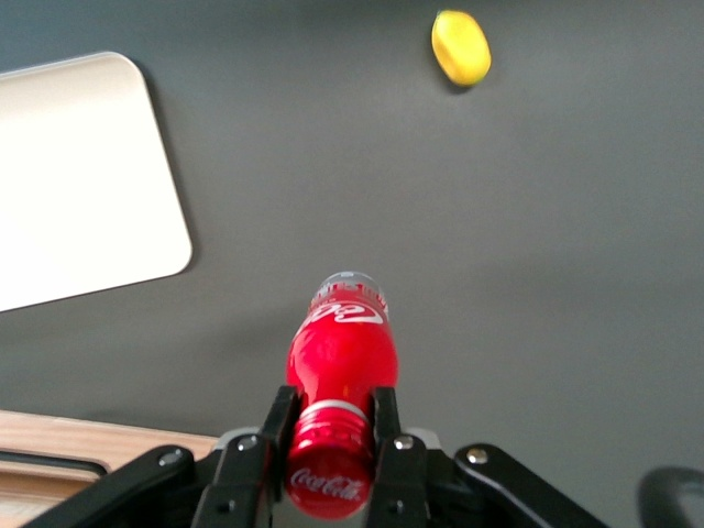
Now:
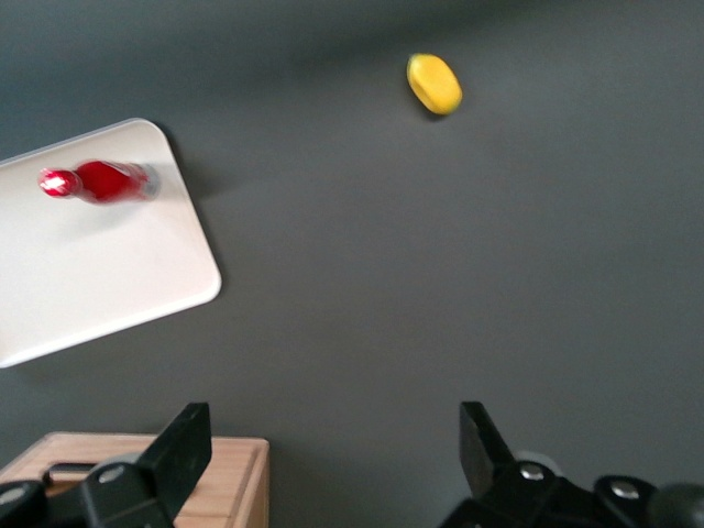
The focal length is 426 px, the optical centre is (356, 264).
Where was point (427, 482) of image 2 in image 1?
hidden
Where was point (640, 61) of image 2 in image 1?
[697, 48]
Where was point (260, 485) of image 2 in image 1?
hidden
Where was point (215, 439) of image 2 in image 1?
[168, 433]
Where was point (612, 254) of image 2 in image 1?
[639, 267]
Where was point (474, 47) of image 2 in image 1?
[510, 13]
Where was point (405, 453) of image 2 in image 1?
hidden
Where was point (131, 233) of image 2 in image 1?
[93, 186]
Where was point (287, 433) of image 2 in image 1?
hidden
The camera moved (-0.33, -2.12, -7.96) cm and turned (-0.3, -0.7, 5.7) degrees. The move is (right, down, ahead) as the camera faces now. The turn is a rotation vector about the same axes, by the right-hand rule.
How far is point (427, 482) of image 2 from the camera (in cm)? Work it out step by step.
In image 1: hidden, so can't triangulate
Depth by eye ≈ 69.3 cm
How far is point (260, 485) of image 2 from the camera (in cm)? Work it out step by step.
In image 1: hidden, so can't triangulate
Depth by eye ≈ 56.9 cm
